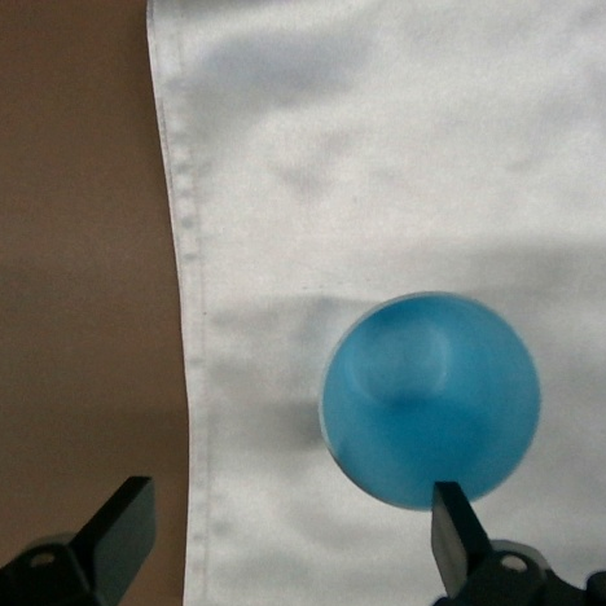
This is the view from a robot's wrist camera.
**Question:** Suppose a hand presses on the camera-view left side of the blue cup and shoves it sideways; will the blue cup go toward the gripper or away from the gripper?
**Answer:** away from the gripper

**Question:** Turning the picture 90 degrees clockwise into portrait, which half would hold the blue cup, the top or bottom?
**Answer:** bottom

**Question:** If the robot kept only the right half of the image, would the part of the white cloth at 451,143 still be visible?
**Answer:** yes

